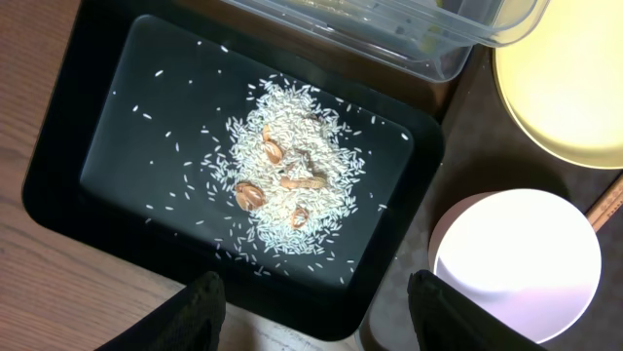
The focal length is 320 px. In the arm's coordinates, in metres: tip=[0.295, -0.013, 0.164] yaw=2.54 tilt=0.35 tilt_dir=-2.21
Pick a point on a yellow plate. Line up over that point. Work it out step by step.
Yellow plate: pixel (559, 69)
Where the gripper would land: (309, 196)
Error right in the image ≈ 0.200 m
Error up in the image ≈ 0.105 m
Image right, in the arm's axes = (cos(yaw), sin(yaw)) = (cos(2.54), sin(2.54)) = (-0.824, 0.566)
Image up, in the arm's axes = (-sin(yaw), cos(yaw)) = (-0.566, -0.824)
Move = error right * image right + error up * image up = 0.200 * (-0.824, 0.566) + 0.105 * (-0.566, -0.824) = (-0.224, 0.027) m
Target = tip + move = (0.295, -0.013) + (-0.224, 0.027) = (0.071, 0.014) m
Distance to move = sqrt((-0.224)^2 + 0.027^2) = 0.226 m
Lined up before the move (within 0.02 m)? 0.226 >= 0.02, so no
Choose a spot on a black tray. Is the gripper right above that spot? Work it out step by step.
Black tray: pixel (304, 300)
Where the gripper would land: (309, 196)
Error right in the image ≈ -0.005 m
Error up in the image ≈ -0.094 m
Image right, in the arm's axes = (cos(yaw), sin(yaw)) = (cos(2.54), sin(2.54)) = (-0.824, 0.566)
Image up, in the arm's axes = (-sin(yaw), cos(yaw)) = (-0.566, -0.824)
Move = error right * image right + error up * image up = -0.005 * (-0.824, 0.566) + (-0.094) * (-0.566, -0.824) = (0.057, 0.075) m
Target = tip + move = (0.295, -0.013) + (0.057, 0.075) = (0.352, 0.062) m
Distance to move = sqrt(0.057^2 + 0.075^2) = 0.094 m
Lined up (within 0.02 m)? 0.094 >= 0.02, so no
